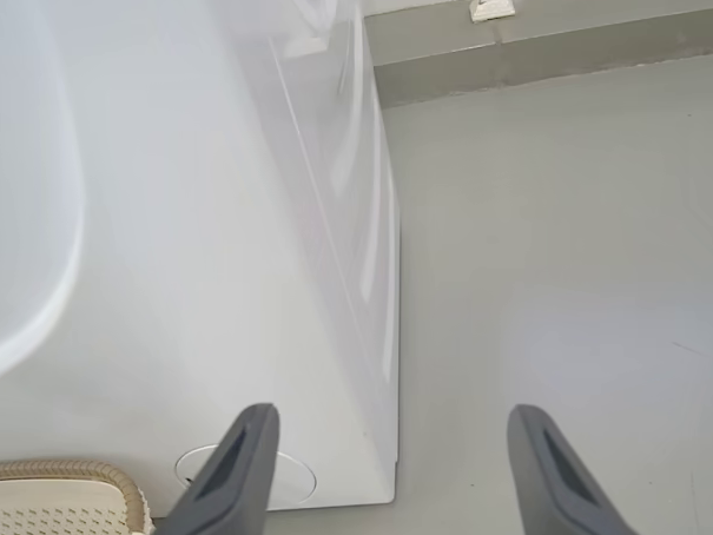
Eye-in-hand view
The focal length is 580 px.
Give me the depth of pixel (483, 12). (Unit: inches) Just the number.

37.4

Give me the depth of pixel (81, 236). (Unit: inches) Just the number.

11.0

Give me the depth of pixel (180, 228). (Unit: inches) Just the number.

10.7

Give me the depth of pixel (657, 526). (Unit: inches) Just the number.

15.3

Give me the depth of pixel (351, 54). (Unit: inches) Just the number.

19.1

